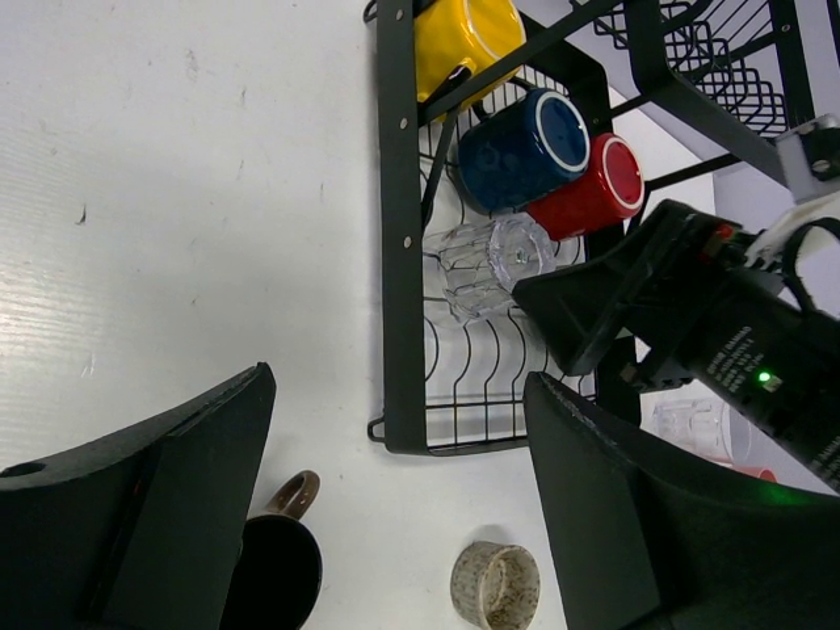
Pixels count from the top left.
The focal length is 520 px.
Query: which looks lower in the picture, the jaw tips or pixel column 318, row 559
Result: pixel column 318, row 559
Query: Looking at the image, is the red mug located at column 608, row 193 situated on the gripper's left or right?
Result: right
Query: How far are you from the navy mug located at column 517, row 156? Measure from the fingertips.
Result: about 32.7 centimetres
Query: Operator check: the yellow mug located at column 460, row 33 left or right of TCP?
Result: right
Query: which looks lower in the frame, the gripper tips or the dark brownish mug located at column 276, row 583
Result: the dark brownish mug located at column 276, row 583
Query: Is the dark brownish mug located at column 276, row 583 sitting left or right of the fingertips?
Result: left
